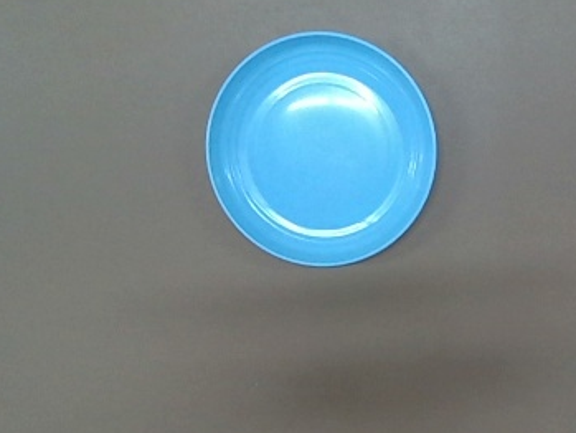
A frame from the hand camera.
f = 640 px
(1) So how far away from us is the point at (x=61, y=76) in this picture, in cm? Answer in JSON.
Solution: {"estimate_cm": 60.8}
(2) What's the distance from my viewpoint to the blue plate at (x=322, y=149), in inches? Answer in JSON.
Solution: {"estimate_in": 22.6}
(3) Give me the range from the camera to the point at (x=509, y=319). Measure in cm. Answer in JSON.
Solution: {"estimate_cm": 57.1}
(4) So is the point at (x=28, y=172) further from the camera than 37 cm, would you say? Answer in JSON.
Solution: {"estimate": true}
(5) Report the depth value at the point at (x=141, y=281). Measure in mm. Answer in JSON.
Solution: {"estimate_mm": 622}
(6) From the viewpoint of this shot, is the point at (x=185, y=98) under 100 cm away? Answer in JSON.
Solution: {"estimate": true}
